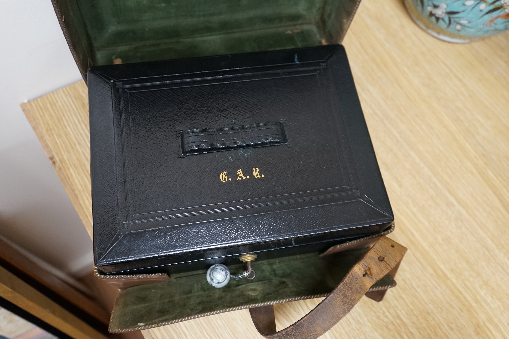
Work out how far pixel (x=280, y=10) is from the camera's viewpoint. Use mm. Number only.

613

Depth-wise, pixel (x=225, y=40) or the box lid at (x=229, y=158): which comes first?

box lid at (x=229, y=158)

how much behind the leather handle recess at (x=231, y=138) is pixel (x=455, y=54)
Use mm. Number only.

154

